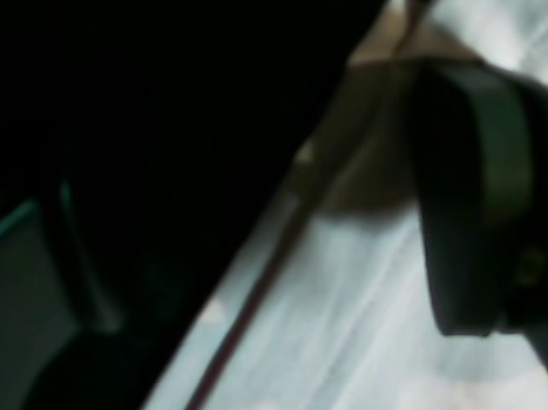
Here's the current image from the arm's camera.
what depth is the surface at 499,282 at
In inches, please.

about 3.4 inches

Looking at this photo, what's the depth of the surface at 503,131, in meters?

about 0.082 meters

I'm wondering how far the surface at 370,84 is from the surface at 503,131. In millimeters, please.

about 31 millimeters

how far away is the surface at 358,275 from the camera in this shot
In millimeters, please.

about 114 millimeters

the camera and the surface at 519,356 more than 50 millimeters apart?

yes

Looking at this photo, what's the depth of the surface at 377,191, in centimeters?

about 11.1 centimeters

